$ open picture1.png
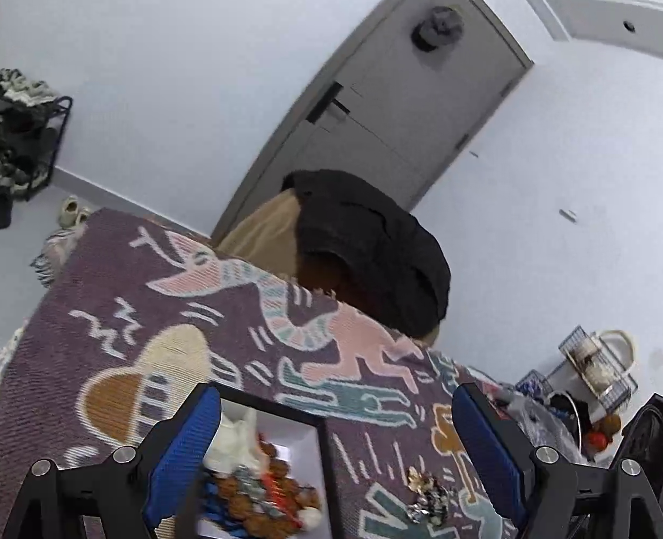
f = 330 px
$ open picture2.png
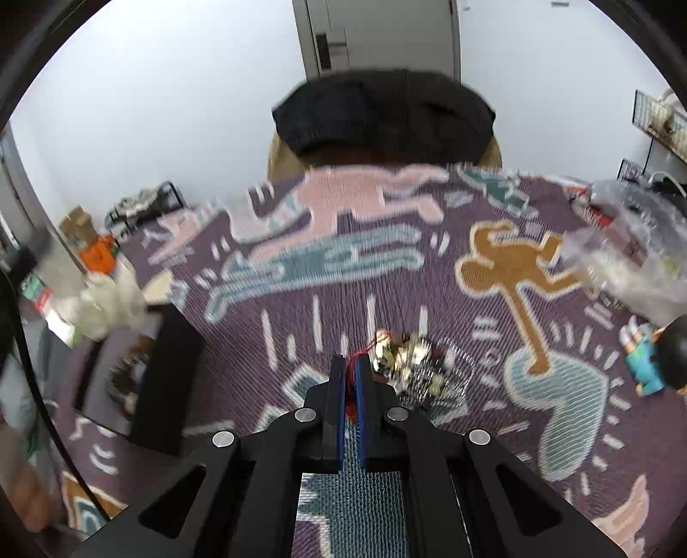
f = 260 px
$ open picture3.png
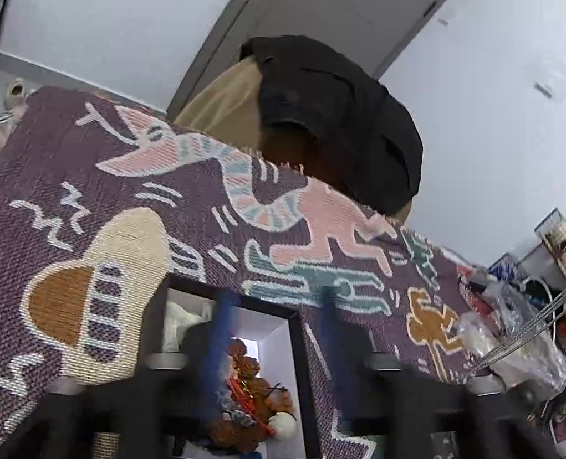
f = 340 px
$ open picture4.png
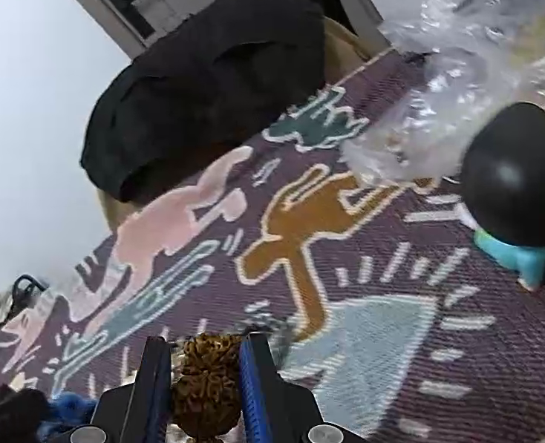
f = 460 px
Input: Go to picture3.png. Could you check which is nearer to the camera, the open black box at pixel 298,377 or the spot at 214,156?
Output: open black box at pixel 298,377
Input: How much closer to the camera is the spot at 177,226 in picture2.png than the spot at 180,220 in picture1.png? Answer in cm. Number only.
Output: 126.6
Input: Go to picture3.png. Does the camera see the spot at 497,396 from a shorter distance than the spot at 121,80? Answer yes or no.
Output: Yes
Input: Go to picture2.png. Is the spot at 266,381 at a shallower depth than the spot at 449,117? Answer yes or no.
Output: Yes
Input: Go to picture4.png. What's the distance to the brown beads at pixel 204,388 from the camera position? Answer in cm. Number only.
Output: 11.5
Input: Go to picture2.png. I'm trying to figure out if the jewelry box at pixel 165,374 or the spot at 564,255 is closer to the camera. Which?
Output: jewelry box at pixel 165,374
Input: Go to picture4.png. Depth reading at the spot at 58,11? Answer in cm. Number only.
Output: 143.6
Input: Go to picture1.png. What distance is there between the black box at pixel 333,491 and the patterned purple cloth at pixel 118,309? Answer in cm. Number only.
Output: 24.7
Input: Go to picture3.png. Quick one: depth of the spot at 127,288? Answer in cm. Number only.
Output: 23.9
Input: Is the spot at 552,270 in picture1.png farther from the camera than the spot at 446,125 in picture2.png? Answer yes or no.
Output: Yes
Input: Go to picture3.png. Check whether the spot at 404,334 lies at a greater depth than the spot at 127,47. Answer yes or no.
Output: No
